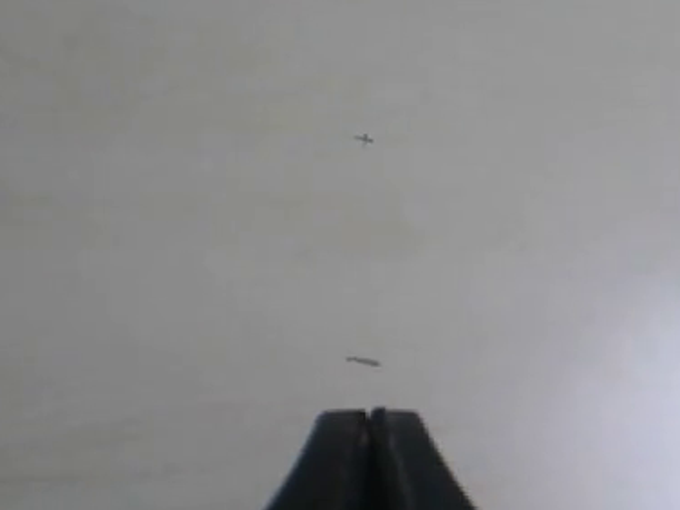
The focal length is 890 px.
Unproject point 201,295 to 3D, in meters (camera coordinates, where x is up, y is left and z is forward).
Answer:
(-0.014, 0.047, 0.305)

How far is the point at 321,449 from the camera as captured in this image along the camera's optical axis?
0.102 m

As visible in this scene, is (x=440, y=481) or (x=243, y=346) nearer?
(x=440, y=481)

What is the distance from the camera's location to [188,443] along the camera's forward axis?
27.5 cm

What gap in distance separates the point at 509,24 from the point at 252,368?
27.9 centimetres

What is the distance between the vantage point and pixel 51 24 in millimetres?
338

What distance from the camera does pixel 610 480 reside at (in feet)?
1.128

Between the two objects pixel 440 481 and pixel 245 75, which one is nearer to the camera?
pixel 440 481

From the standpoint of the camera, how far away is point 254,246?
32.6cm

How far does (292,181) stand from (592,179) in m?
0.174

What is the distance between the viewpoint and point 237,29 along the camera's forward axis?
0.384 metres

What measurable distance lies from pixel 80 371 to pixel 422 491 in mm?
199

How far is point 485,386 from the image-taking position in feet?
1.116

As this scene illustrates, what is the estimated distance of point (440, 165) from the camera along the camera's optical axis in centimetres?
39.7

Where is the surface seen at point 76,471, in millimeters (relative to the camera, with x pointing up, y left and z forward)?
(-61, 74, 256)

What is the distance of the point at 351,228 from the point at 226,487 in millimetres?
120

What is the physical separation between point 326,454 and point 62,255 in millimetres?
209

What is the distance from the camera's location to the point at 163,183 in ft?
1.058

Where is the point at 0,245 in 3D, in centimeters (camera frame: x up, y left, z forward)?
(0.3, 10.5, 28.2)

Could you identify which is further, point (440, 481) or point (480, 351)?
point (480, 351)

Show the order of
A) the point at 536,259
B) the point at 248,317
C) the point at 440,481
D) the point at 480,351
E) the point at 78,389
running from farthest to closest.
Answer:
the point at 536,259
the point at 480,351
the point at 248,317
the point at 78,389
the point at 440,481

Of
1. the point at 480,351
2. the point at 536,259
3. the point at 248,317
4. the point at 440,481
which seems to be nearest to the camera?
the point at 440,481

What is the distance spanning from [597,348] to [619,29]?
250 mm
